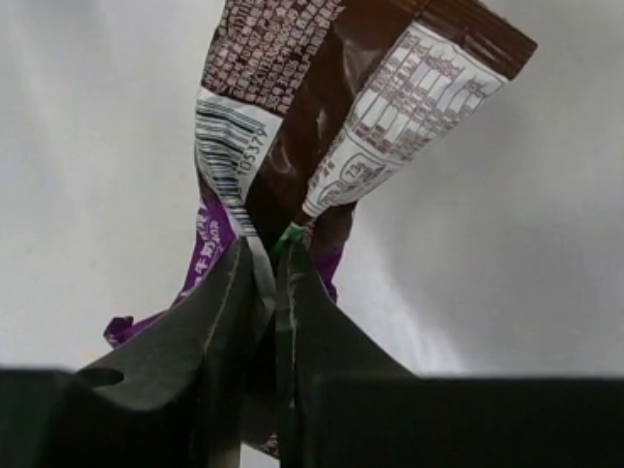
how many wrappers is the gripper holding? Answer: just one
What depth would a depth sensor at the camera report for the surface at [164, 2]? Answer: approximately 10.7 inches
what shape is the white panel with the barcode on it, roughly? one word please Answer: rectangular
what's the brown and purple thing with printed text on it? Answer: it's a crumpled snack wrapper.
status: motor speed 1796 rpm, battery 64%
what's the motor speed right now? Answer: the motor speed is 1796 rpm.
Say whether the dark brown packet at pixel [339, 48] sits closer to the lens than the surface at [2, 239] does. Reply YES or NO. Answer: YES
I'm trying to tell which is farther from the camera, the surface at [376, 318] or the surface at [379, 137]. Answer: the surface at [376, 318]
